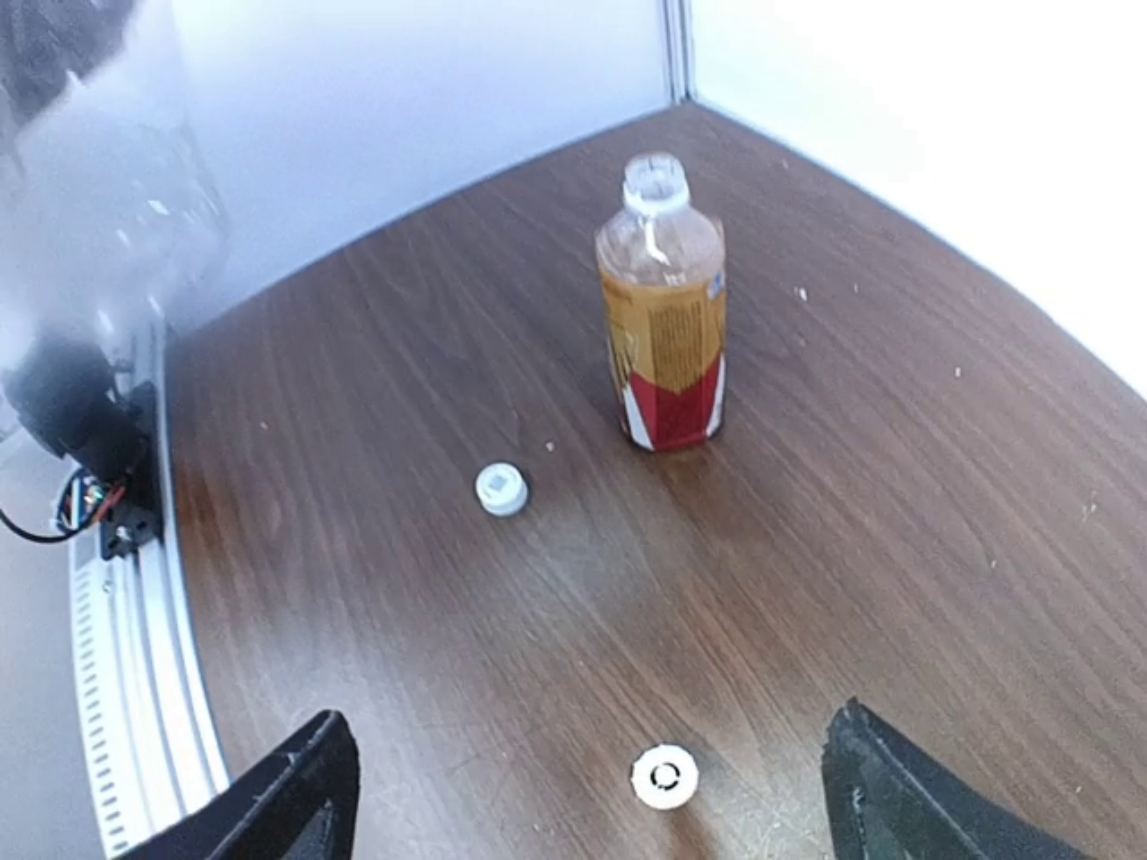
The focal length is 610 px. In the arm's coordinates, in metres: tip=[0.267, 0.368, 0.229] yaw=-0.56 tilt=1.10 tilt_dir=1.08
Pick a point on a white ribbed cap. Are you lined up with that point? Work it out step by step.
White ribbed cap: pixel (655, 189)
Going straight down, the gripper lands at: (652, 809)
Error right in the image ≈ 0.027 m
Error up in the image ≈ 0.237 m
Image right, in the arm's axes = (cos(yaw), sin(yaw)) = (cos(-0.56), sin(-0.56)) = (0.847, -0.531)
Image up, in the arm's axes = (-sin(yaw), cos(yaw)) = (0.531, 0.847)
Move = error right × image right + error up × image up = 0.027 × (0.847, -0.531) + 0.237 × (0.531, 0.847) = (0.149, 0.186) m
Target = tip + move = (0.267, 0.368) + (0.149, 0.186) = (0.416, 0.554) m
Length of the move = √(0.149² + 0.186²) = 0.238 m
Lined up (within 0.02 m)? 0.238 ≥ 0.02, so no
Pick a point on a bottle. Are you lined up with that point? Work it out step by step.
Bottle: pixel (658, 249)
Going straight down, the gripper lands at: (652, 809)
Error right in the image ≈ 0.026 m
Error up in the image ≈ 0.223 m
Image right, in the arm's axes = (cos(yaw), sin(yaw)) = (cos(-0.56), sin(-0.56)) = (0.847, -0.531)
Image up, in the arm's axes = (-sin(yaw), cos(yaw)) = (0.531, 0.847)
Move = error right × image right + error up × image up = 0.026 × (0.847, -0.531) + 0.223 × (0.531, 0.847) = (0.140, 0.175) m
Target = tip + move = (0.267, 0.368) + (0.140, 0.175) = (0.407, 0.543) m
Length of the move = √(0.140² + 0.175²) = 0.224 m
Lined up (within 0.02 m)? 0.224 ≥ 0.02, so no
